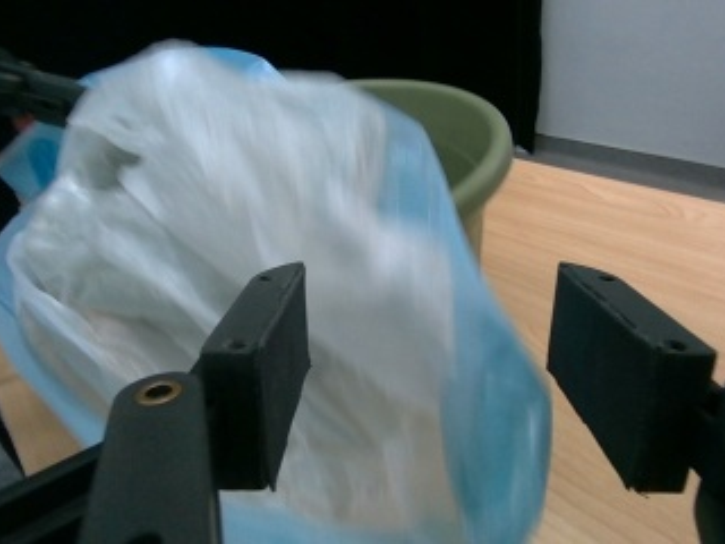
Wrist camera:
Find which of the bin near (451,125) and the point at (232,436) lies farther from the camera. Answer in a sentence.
From the camera's viewpoint, the farther of the bin near (451,125) and the point at (232,436) is the bin near (451,125).
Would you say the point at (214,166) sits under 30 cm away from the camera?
yes
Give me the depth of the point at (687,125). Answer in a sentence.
Looking through the camera, the point at (687,125) is about 159.2 cm away.
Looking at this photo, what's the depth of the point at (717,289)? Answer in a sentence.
The point at (717,289) has a depth from the camera of 38.2 cm.
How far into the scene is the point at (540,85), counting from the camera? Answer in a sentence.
Measured from the camera, the point at (540,85) is 187.3 cm away.
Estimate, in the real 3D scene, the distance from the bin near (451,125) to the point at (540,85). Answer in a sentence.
The 3D distance between the bin near (451,125) and the point at (540,85) comes to 184.0 cm.
